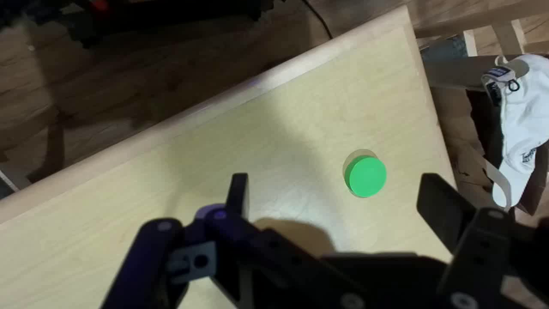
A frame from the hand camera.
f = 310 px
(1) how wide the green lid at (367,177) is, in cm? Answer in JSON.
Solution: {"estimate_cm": 6.9}
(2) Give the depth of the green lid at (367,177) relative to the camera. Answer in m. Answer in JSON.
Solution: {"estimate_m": 0.531}
